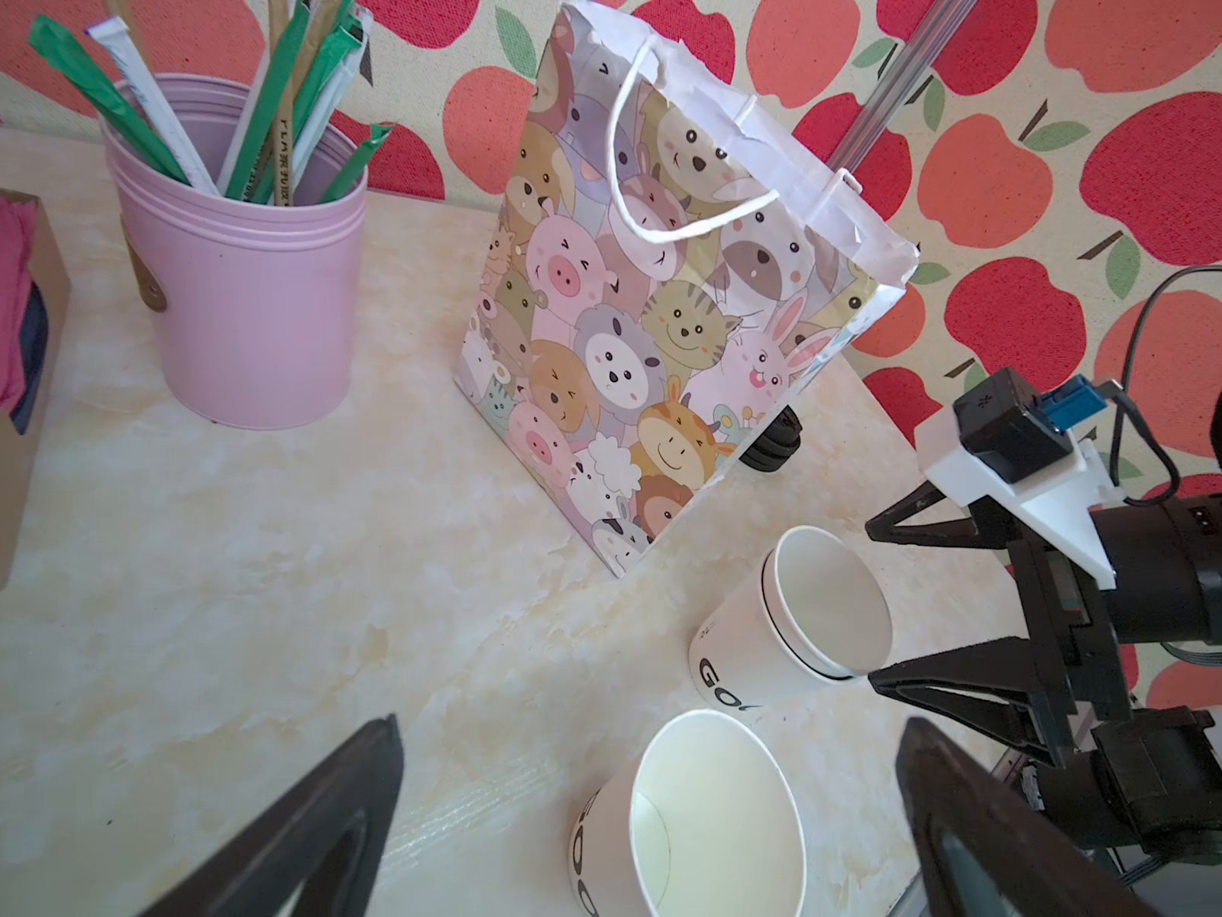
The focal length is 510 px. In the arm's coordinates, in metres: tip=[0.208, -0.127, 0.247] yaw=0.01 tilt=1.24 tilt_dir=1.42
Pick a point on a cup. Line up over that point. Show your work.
Cup: pixel (686, 835)
Going straight down, the gripper lands at: (437, 877)
Error right in the image ~ 0.140 m
Error up in the image ~ 0.022 m
Image right, in the arm's axes = (cos(yaw), sin(yaw)) = (cos(0.01), sin(0.01)) = (1.000, 0.010)
Image up, in the arm's axes = (-sin(yaw), cos(yaw)) = (-0.010, 1.000)
Move = error right * image right + error up * image up = 0.140 * (1.000, 0.010) + 0.022 * (-0.010, 1.000) = (0.140, 0.023) m
Target = tip + move = (0.208, -0.127) + (0.140, 0.023) = (0.348, -0.104) m
Length of the move = sqrt(0.140**2 + 0.023**2) = 0.142 m
Lined up to begin with (within 0.02 m)? 0.142 >= 0.02, so no
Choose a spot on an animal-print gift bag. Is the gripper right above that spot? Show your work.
Animal-print gift bag: pixel (691, 262)
Going straight down, the gripper lands at: (437, 877)
Error right in the image ~ 0.039 m
Error up in the image ~ 0.225 m
Image right, in the arm's axes = (cos(yaw), sin(yaw)) = (cos(0.01), sin(0.01)) = (1.000, 0.010)
Image up, in the arm's axes = (-sin(yaw), cos(yaw)) = (-0.010, 1.000)
Move = error right * image right + error up * image up = 0.039 * (1.000, 0.010) + 0.225 * (-0.010, 1.000) = (0.037, 0.225) m
Target = tip + move = (0.208, -0.127) + (0.037, 0.225) = (0.245, 0.098) m
Length of the move = sqrt(0.037**2 + 0.225**2) = 0.228 m
Lined up (within 0.02 m)? 0.228 >= 0.02, so no
